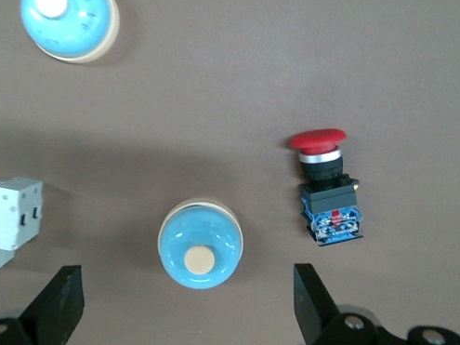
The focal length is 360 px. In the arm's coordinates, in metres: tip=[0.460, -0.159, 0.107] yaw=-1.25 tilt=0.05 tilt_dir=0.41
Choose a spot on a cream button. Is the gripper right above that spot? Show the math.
Cream button: at (199, 250)
Spot straight below the gripper: (194, 219)
Offset right in the picture ≈ 0.003 m
Offset up in the picture ≈ -0.019 m
Picture right, in the arm's axes = (cos(yaw), sin(yaw)) = (cos(-1.25), sin(-1.25)) = (0.315, -0.949)
Picture up, in the arm's axes = (-sin(yaw), cos(yaw)) = (0.949, 0.315)
Move = offset right × picture right + offset up × picture up = 0.003 × (0.315, -0.949) + (-0.019) × (0.949, 0.315) = (-0.017, -0.009) m
Target = tip + move = (0.460, -0.159) + (-0.017, -0.009) = (0.443, -0.168) m
Length of the move = √((-0.017)² + (-0.009)²) = 0.019 m
Lined up (within 0.02 m)? 0.019 < 0.02, so yes
